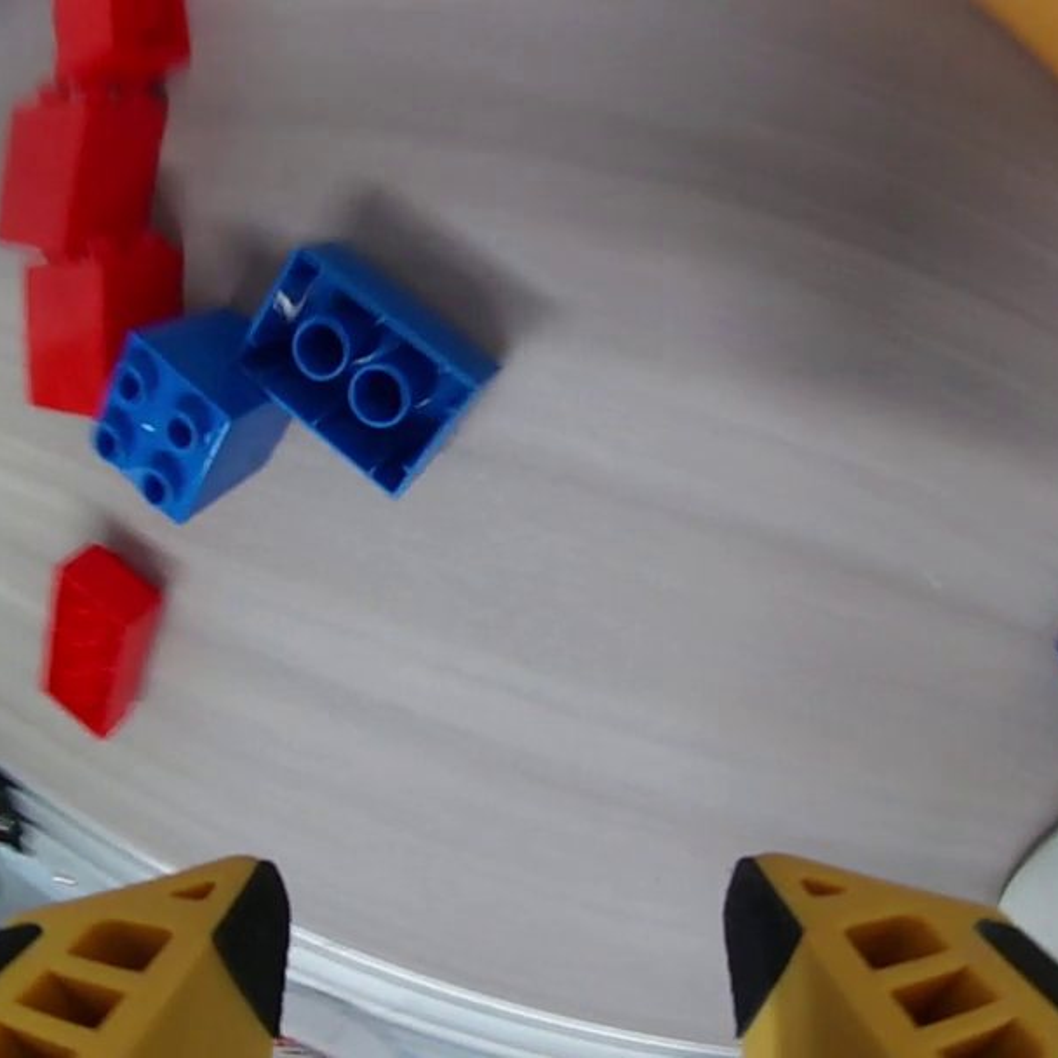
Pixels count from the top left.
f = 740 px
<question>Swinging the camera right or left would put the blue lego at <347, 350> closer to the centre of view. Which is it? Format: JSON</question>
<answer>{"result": "left"}</answer>
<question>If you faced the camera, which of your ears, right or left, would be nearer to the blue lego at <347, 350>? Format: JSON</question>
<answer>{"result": "right"}</answer>
